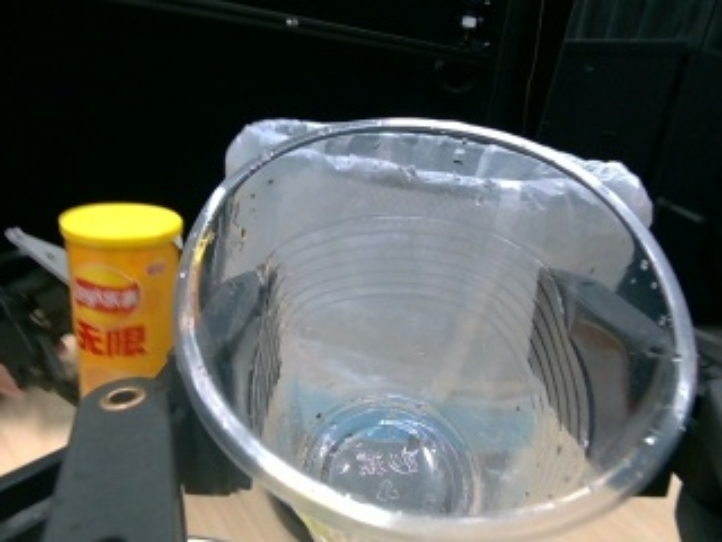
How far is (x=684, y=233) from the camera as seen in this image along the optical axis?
1.552 metres

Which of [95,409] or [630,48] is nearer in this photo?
[95,409]

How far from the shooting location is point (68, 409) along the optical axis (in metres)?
0.445

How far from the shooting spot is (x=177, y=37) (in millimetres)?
1010

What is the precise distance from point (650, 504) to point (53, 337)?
0.545 meters

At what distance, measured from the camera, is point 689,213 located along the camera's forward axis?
1.541 meters

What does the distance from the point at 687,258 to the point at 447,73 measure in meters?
1.022

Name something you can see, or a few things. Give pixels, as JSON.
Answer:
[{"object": "clear plastic cup", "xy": [436, 339]}]

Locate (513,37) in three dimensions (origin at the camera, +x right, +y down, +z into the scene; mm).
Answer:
(447, -686, 1431)

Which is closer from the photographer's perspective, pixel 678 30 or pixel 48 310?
pixel 48 310

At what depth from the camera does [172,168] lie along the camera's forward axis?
110.0cm

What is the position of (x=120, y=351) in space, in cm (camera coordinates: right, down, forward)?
(-15.0, 5.0, 30.5)

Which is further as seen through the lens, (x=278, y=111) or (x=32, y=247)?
(x=278, y=111)

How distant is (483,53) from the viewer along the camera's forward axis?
149.0cm

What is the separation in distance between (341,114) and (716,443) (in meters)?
1.322

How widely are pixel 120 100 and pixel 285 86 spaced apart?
1.232 feet

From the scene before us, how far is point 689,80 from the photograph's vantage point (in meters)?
1.361

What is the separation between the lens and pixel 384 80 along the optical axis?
4.451 ft
